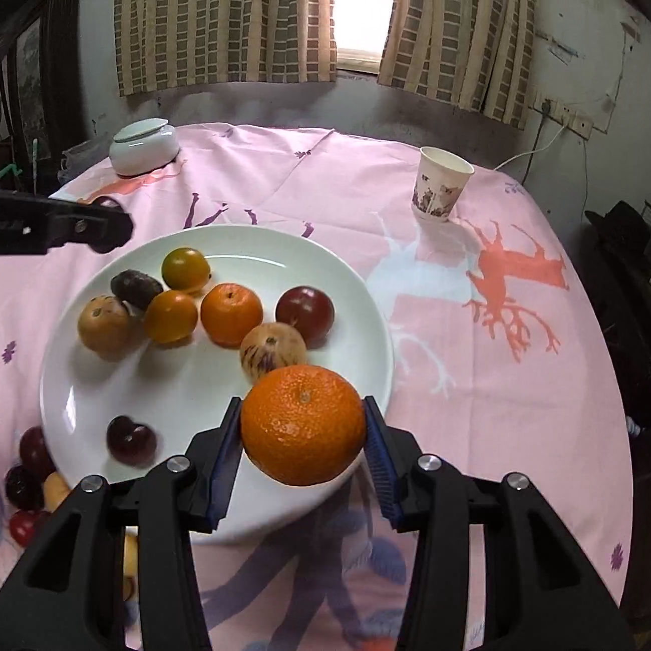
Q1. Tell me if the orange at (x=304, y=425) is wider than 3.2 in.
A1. Nope

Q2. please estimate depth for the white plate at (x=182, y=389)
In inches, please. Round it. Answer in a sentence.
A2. The white plate at (x=182, y=389) lies at roughly 8 in from the camera.

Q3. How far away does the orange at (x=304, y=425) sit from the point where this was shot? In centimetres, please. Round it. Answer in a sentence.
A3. The orange at (x=304, y=425) has a depth from the camera of 9 cm.

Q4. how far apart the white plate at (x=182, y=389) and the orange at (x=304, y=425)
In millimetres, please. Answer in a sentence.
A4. The segment joining the white plate at (x=182, y=389) and the orange at (x=304, y=425) has a length of 135 mm.

